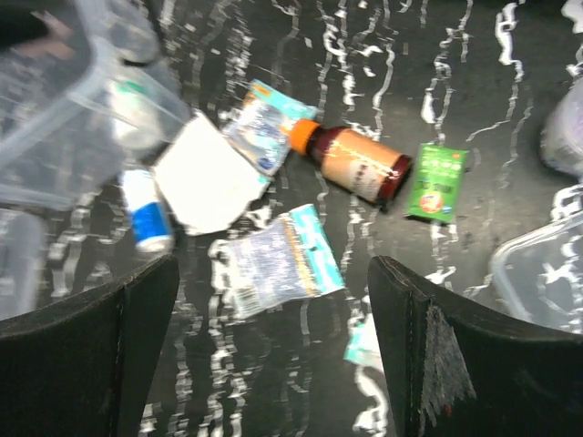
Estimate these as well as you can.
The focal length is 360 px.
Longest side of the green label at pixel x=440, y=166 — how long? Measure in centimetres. around 5.5 centimetres
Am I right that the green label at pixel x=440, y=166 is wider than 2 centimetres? Yes
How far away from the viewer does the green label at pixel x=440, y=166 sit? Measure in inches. 10.7 inches, roughly.
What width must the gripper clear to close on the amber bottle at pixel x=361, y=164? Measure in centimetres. It measures about 4.2 centimetres.
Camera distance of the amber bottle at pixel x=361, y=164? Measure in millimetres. Roughly 268 millimetres.
